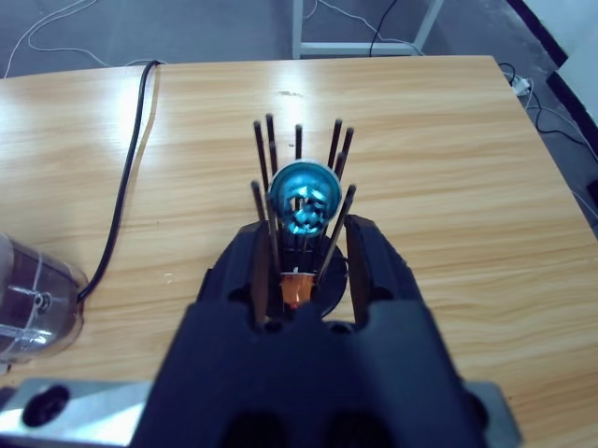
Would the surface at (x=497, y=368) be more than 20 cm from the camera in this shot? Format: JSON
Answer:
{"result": true}
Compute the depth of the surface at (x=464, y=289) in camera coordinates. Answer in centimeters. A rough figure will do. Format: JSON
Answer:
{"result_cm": 31}
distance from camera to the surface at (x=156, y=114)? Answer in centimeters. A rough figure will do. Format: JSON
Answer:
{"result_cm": 39}
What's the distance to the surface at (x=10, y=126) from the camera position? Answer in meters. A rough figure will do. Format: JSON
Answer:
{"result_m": 0.36}
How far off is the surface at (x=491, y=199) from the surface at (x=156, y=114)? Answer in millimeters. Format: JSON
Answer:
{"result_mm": 469}
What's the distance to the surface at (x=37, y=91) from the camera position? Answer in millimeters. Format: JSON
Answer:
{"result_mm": 390}
